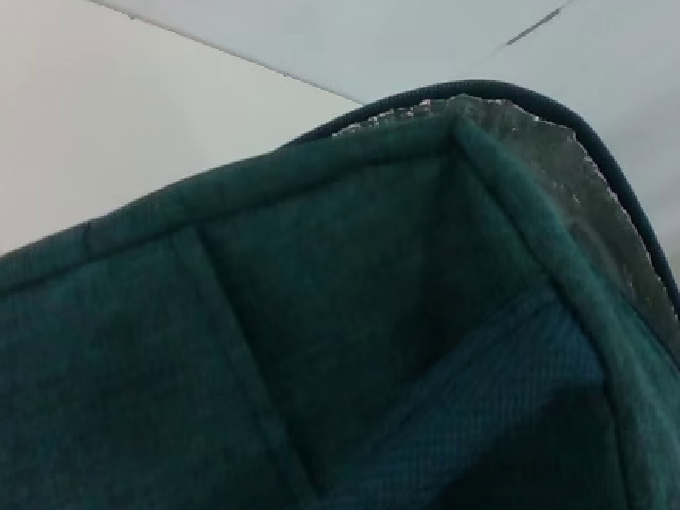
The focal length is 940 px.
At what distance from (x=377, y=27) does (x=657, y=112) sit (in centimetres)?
39.2

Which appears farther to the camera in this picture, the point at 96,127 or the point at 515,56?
the point at 515,56

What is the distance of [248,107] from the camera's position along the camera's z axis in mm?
553

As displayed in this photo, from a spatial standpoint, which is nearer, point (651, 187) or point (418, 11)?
point (418, 11)

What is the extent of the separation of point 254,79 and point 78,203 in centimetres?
20.0

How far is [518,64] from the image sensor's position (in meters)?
0.681

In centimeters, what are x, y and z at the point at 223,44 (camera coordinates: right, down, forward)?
(-6.7, -12.2, 54.8)

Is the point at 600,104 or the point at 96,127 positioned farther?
the point at 600,104

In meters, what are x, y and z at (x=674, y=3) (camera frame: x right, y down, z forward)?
(0.235, -0.177, 0.662)

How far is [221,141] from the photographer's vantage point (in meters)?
0.513

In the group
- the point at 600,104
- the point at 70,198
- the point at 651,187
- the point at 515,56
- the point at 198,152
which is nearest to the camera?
the point at 70,198

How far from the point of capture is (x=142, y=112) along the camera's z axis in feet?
1.529

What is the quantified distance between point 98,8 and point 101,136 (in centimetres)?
8.1

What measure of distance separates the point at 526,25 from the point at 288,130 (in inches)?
7.13

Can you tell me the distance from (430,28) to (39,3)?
251 millimetres

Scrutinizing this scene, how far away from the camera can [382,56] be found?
2.016ft

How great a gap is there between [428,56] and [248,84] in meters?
0.137

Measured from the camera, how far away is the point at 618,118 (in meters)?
0.849

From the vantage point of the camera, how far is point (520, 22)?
2.041ft

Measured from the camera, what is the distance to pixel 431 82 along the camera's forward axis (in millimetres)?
670

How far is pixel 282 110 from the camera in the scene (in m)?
0.585

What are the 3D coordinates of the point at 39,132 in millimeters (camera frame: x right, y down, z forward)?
(-125, -51, 400)

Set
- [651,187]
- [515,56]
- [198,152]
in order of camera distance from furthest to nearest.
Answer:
1. [651,187]
2. [515,56]
3. [198,152]
